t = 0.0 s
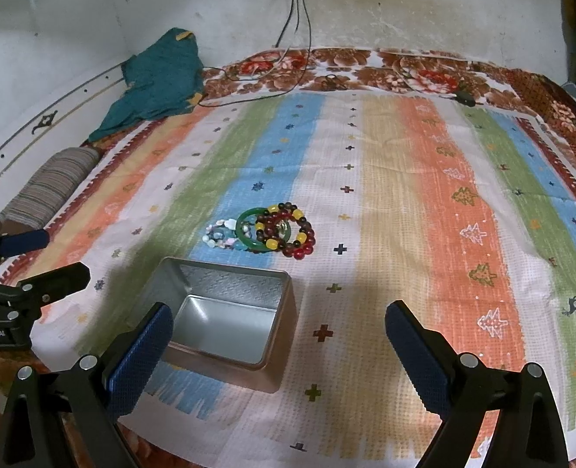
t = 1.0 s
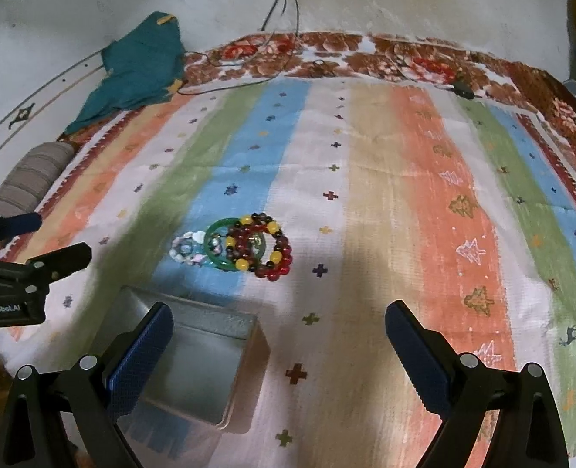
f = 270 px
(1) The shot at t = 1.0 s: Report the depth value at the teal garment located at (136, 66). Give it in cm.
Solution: 71.6 centimetres
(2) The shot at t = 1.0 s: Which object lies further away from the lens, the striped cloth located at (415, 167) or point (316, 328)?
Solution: the striped cloth located at (415, 167)
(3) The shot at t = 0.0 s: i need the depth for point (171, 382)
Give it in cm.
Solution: 21.7 centimetres
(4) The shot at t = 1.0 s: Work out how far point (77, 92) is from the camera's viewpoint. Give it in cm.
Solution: 76.0 centimetres
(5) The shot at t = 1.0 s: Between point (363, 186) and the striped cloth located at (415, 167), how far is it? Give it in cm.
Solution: 10.1 centimetres
